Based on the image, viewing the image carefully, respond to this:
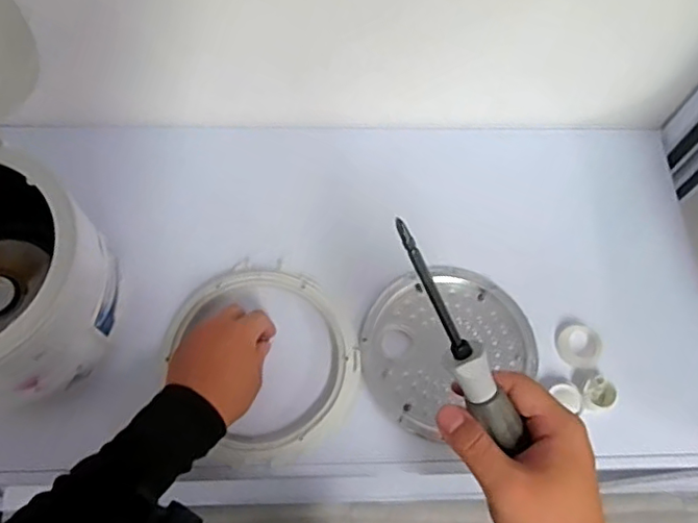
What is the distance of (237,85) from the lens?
0.724 m

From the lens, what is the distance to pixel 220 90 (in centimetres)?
71.8

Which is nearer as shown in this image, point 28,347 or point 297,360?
point 28,347

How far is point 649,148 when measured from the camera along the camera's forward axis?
30.14 inches

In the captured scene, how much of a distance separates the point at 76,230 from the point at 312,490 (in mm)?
1101

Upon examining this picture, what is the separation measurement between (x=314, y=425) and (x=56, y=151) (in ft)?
1.301

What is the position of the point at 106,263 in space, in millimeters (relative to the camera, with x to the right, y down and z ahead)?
(-218, 1, 552)

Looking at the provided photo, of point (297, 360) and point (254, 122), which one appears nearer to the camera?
point (297, 360)

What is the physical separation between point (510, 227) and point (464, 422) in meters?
0.453

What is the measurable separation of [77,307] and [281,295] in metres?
0.208

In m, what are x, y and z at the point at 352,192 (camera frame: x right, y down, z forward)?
(0.005, -0.088, 0.782)

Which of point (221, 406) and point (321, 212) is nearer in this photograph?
point (221, 406)

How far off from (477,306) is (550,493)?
1.095 ft

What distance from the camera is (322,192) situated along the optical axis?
77.5cm

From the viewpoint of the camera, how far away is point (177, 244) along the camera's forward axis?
732 millimetres

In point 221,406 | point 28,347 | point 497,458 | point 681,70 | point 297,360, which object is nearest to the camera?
point 497,458

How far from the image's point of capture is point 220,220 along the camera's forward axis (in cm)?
74.6

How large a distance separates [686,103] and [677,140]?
48 millimetres

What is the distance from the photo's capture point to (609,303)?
749 mm

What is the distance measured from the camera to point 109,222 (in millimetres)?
700

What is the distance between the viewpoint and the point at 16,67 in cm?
46.4

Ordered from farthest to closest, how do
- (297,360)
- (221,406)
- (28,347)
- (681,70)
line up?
1. (681,70)
2. (297,360)
3. (221,406)
4. (28,347)

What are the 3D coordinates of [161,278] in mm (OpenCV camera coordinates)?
(-222, 20, 727)
